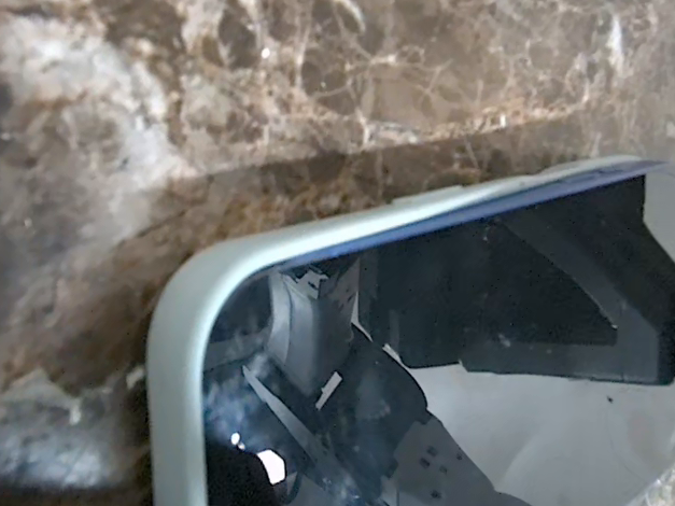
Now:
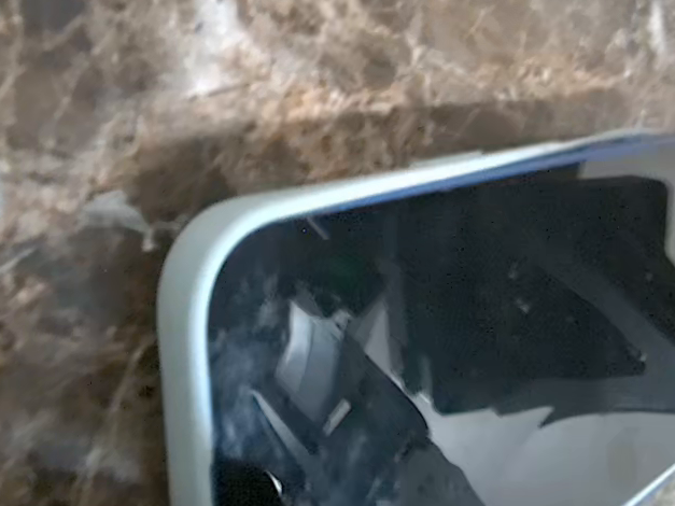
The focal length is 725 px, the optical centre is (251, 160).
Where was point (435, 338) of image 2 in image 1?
moved
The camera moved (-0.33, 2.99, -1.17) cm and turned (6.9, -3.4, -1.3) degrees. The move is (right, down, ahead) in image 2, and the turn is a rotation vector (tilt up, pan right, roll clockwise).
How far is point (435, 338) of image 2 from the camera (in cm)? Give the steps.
In image 1: it moved, so can't triangulate
Depth by eye ≈ 11.6 cm
